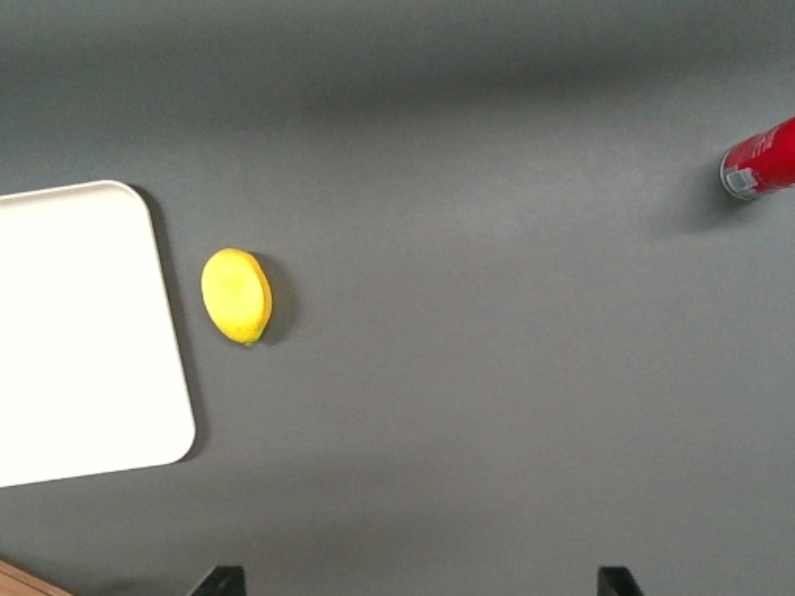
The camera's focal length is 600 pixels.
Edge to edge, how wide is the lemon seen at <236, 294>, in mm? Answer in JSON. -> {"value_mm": 57}
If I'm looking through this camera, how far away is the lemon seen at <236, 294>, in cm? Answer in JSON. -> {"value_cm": 52.1}
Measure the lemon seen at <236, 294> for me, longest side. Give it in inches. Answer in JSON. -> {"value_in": 3.2}
